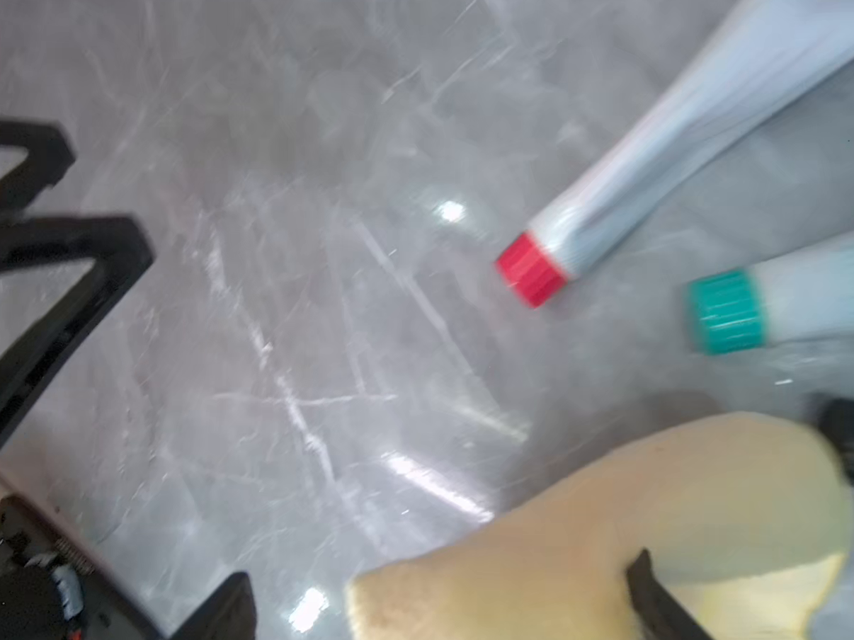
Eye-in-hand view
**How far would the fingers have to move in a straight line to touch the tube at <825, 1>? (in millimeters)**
232 mm

